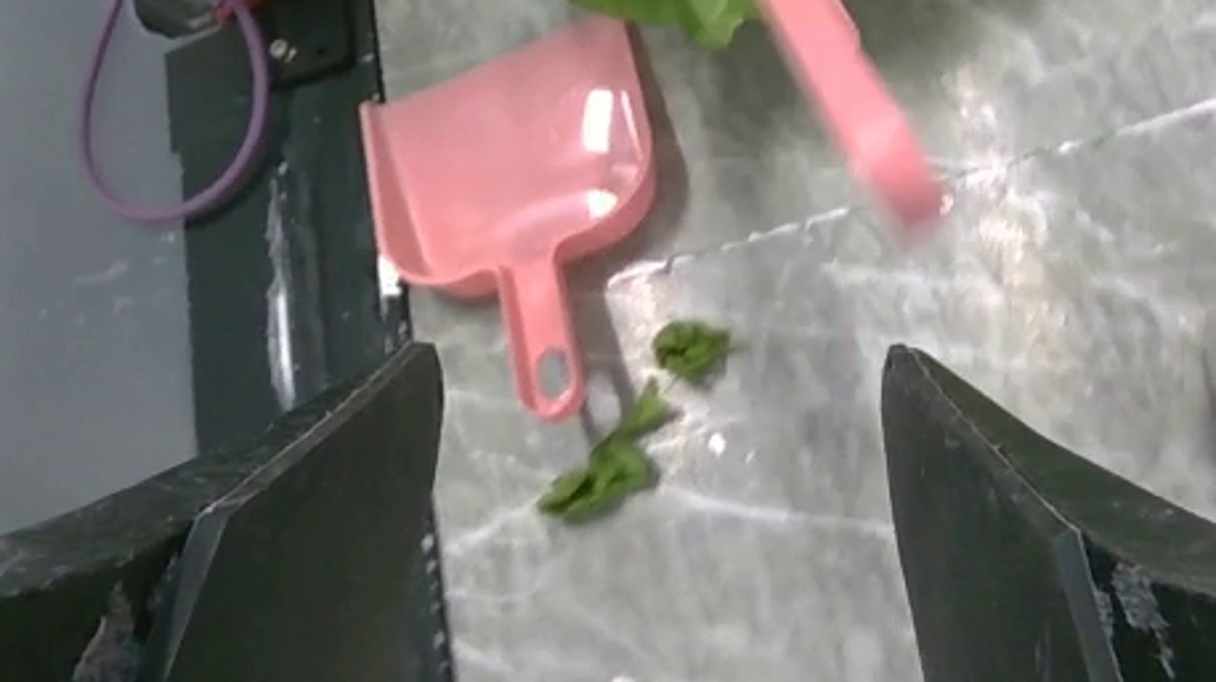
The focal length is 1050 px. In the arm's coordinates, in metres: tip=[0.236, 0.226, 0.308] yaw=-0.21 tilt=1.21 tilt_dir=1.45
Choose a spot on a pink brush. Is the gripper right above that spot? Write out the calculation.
Pink brush: at (813, 27)
Going straight down, the gripper lands at: (870, 515)
Offset right in the picture ≈ 0.024 m (measured parallel to the ground, though from here the point appears left of the landing spot)
Offset up in the picture ≈ 0.055 m
Picture right, in the arm's axes = (cos(yaw), sin(yaw)) = (cos(-0.21), sin(-0.21)) = (0.978, -0.208)
Picture up, in the arm's axes = (-sin(yaw), cos(yaw)) = (0.208, 0.978)
Move = offset right × picture right + offset up × picture up = 0.024 × (0.978, -0.208) + 0.055 × (0.208, 0.978) = (0.035, 0.049) m
Target = tip + move = (0.236, 0.226) + (0.035, 0.049) = (0.271, 0.275) m
Distance to move = √(0.035² + 0.049²) = 0.060 m
Lined up (within 0.02 m)? 0.060 ≥ 0.02, so no
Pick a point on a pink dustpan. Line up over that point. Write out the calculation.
Pink dustpan: at (511, 171)
Going straight down, the gripper lands at: (870, 515)
Offset right in the picture ≈ -0.166 m
Offset up in the picture ≈ 0.166 m
Picture right, in the arm's axes = (cos(yaw), sin(yaw)) = (cos(-0.21), sin(-0.21)) = (0.978, -0.208)
Picture up, in the arm's axes = (-sin(yaw), cos(yaw)) = (0.208, 0.978)
Move = offset right × picture right + offset up × picture up = -0.166 × (0.978, -0.208) + 0.166 × (0.208, 0.978) = (-0.128, 0.197) m
Target = tip + move = (0.236, 0.226) + (-0.128, 0.197) = (0.108, 0.423) m
Distance to move = √((-0.128)² + 0.197²) = 0.235 m
Already lined up (within 0.02 m)? 0.235 ≥ 0.02, so no
